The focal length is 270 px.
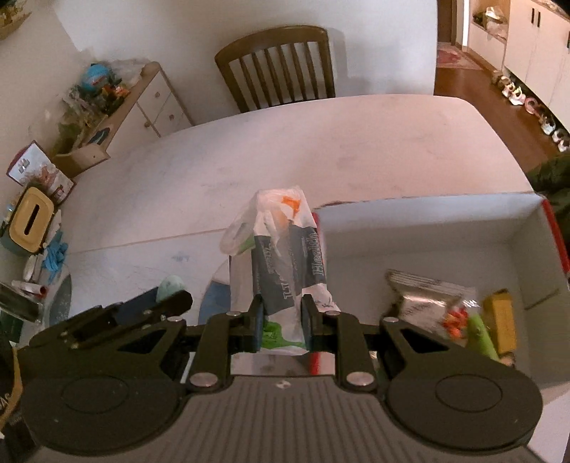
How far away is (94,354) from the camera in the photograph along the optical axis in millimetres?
54

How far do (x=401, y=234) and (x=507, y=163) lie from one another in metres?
0.295

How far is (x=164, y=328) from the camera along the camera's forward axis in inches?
3.05

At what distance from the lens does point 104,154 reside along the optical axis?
24.97 inches

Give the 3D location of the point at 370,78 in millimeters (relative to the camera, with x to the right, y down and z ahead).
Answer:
(399, -733, 1035)

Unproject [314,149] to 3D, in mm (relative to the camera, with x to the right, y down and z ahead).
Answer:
(50, -149, 436)

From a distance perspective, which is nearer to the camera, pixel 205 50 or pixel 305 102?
pixel 305 102

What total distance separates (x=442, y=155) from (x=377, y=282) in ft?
0.822

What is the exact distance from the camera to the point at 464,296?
22.7 centimetres

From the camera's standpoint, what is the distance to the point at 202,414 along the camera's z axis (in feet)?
0.140

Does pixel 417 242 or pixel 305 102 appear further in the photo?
pixel 305 102

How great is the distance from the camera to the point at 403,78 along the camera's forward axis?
1018 millimetres

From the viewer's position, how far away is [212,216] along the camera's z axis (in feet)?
1.359

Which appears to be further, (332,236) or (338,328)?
(332,236)

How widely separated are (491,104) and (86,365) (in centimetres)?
229.3

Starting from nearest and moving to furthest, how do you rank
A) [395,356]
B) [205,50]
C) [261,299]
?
[395,356] < [261,299] < [205,50]

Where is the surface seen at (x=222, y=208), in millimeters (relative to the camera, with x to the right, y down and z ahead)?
(-101, -45, 418)

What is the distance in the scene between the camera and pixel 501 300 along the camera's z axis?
0.705 ft

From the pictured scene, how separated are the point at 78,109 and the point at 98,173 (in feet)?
1.527

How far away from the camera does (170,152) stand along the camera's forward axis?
539 millimetres

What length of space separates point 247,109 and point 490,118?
5.316ft

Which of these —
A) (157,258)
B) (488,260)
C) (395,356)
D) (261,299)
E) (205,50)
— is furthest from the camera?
(205,50)

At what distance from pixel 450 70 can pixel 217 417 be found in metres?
2.580
